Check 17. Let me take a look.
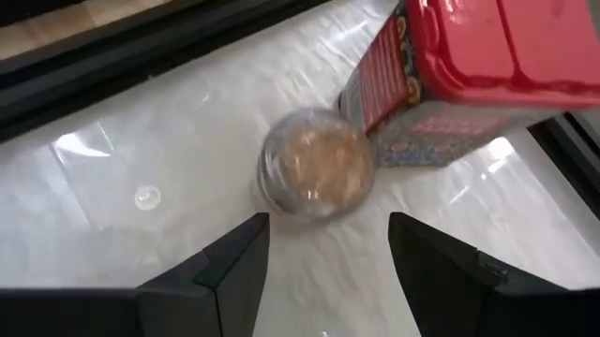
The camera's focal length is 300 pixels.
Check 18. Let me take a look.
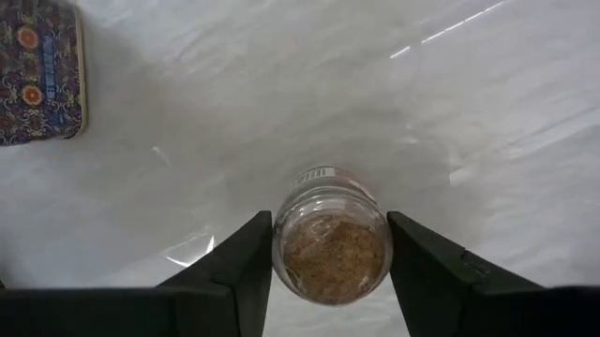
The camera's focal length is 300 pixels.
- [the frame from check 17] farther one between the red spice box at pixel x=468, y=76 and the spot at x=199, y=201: the spot at x=199, y=201
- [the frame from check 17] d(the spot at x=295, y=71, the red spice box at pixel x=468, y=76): 10.3 cm
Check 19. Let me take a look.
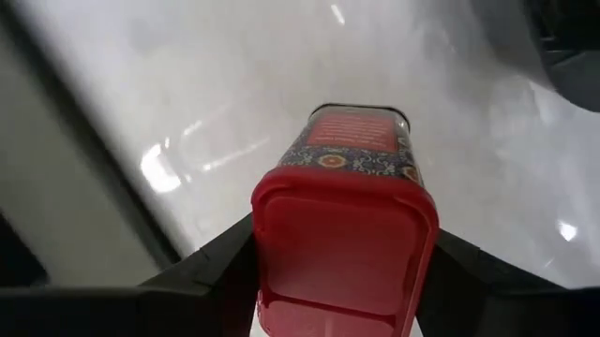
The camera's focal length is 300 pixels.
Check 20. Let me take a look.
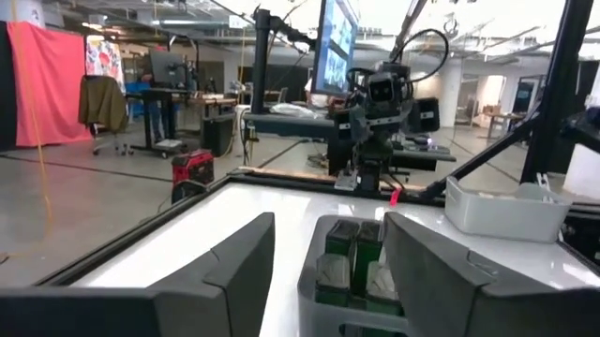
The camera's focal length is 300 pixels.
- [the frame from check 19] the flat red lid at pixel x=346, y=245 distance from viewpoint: 7.9 cm
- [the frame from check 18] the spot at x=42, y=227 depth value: 16.4 cm
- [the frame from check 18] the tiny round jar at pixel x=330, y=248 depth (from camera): 9.1 cm
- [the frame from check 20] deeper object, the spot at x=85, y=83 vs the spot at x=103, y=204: the spot at x=85, y=83
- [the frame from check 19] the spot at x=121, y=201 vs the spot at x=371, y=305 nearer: the spot at x=371, y=305
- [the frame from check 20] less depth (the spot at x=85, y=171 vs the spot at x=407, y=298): the spot at x=407, y=298
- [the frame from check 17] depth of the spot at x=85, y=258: 12.7 cm
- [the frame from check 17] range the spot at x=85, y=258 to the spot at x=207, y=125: 7.9 cm
